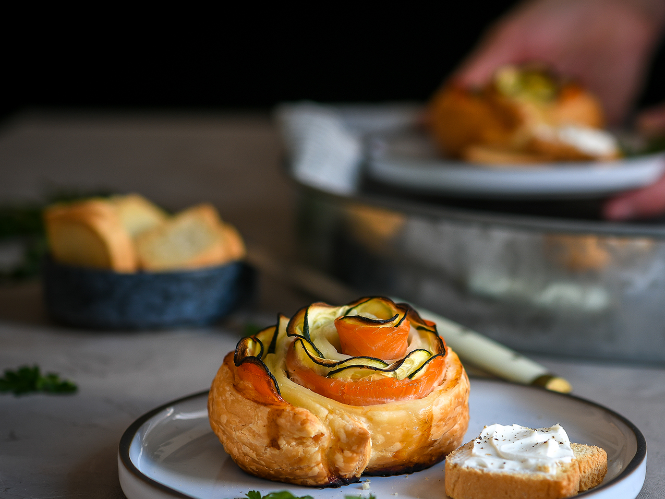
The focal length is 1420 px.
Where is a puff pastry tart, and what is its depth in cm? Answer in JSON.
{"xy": [340, 395], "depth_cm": 51.6}
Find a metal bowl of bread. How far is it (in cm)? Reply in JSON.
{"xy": [141, 264], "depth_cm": 76.9}
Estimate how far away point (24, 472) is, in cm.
56.8
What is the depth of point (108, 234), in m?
0.751
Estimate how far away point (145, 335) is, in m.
0.768
